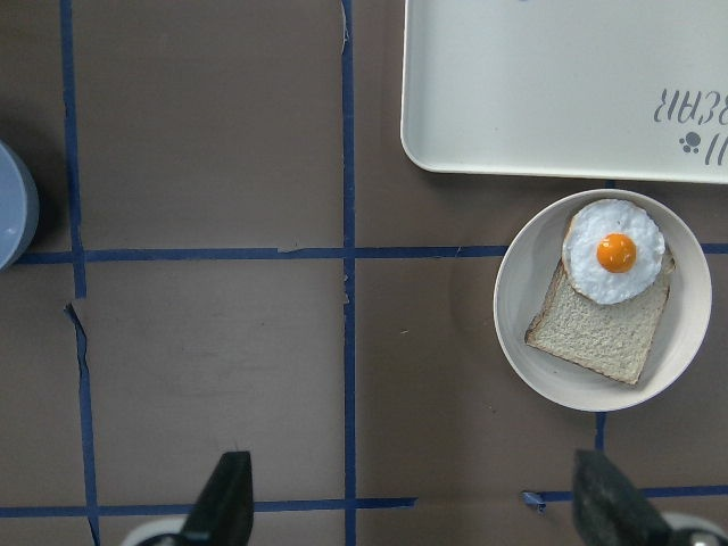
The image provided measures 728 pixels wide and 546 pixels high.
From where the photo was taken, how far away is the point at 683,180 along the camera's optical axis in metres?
0.473

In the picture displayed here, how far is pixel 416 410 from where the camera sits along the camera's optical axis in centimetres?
51.5

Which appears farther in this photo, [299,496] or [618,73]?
[299,496]

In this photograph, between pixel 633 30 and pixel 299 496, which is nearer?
pixel 633 30

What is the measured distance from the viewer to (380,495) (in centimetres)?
53.0

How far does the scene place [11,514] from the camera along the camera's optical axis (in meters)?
0.514

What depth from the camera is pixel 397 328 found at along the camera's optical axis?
498mm

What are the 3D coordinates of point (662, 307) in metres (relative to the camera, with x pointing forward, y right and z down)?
(0.485, 0.264, 0.030)

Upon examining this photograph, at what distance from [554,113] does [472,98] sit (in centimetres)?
7.4

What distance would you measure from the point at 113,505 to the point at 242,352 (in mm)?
205

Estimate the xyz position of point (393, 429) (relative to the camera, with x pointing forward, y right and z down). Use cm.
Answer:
(51.8, 1.9, 15.1)

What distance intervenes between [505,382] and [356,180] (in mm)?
241

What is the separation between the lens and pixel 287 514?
1.733 ft

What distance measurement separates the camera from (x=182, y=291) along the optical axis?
482 millimetres

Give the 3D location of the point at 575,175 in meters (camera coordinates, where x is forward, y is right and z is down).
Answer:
(0.467, 0.177, -0.087)

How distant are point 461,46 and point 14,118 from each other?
0.386 m

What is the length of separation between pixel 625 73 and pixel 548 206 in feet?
0.453

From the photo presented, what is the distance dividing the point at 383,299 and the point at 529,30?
26.6 cm

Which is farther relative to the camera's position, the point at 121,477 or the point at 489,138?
the point at 121,477

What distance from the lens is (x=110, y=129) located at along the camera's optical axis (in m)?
0.454

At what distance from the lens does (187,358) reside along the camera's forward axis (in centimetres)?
49.4
